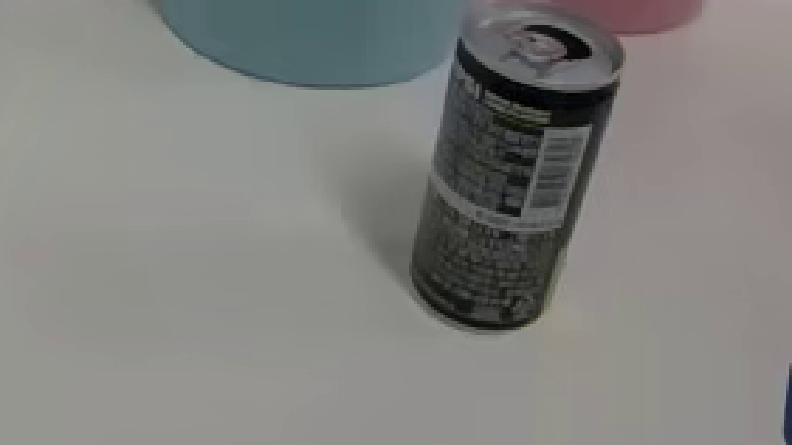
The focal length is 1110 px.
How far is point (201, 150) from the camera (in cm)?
44.8
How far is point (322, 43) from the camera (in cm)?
48.4
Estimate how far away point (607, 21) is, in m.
0.581
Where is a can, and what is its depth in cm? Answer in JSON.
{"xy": [511, 161], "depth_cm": 34.2}
